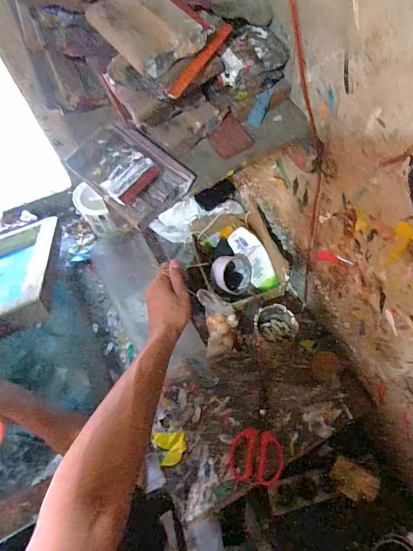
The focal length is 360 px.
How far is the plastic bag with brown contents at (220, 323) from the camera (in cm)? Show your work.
Endpoints: (204, 289), (216, 356)
Real size ≈ 14.0 cm
Size in pixels = √((216 - 204)² + (356 - 289)²) = 68 px
Distance = focal length · real size / size in pixels = 360 · 14.0 / 68 = 74.1 cm
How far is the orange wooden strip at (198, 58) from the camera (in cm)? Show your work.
Endpoints: (230, 24), (170, 97)
Real size ≈ 11.4 cm
Size in pixels = √((230 - 170)² + (97 - 24)²) = 94 px
Distance = focal length · real size / size in pixels = 360 · 11.4 / 94 = 43.7 cm
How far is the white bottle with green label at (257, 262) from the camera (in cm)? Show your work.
Endpoints: (236, 228), (270, 289)
Real size ≈ 16.2 cm
Size in pixels = √((270 - 236)² + (289 - 228)²) = 70 px
Distance = focal length · real size / size in pixels = 360 · 16.2 / 70 = 83.3 cm
